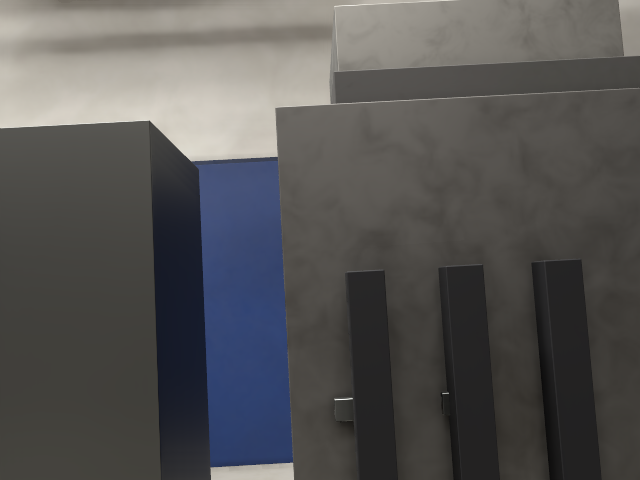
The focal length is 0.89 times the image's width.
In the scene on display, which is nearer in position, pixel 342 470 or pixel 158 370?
pixel 342 470

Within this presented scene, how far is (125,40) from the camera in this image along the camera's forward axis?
3.255m

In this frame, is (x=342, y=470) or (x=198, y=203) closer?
(x=342, y=470)

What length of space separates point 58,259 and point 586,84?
0.955 meters

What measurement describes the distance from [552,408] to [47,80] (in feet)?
10.825

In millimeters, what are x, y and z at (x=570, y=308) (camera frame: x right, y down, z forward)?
(327, 89, 743)

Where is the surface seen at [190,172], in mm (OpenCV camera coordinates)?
(-319, -166, 1404)

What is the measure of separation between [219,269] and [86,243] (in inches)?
80.61

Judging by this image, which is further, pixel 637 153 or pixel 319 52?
pixel 319 52

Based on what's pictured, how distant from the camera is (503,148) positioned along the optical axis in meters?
0.805

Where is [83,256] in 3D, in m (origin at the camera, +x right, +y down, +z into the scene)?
(-0.434, 0.030, 1.044)

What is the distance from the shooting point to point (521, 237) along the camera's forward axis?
0.795 metres

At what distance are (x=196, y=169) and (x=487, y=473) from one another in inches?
41.03

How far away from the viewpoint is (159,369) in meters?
1.040

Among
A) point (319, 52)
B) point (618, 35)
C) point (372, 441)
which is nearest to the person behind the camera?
point (372, 441)

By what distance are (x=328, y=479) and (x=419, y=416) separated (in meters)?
0.149

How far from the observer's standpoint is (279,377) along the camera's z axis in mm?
3040

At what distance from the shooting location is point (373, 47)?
0.950 m

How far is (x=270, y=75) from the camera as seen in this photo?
10.644 ft

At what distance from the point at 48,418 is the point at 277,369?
2.074 meters

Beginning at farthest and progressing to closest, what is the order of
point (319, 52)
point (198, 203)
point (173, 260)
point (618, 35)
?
point (319, 52) > point (198, 203) > point (173, 260) > point (618, 35)

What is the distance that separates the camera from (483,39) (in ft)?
3.125

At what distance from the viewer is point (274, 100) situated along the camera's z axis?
3233mm
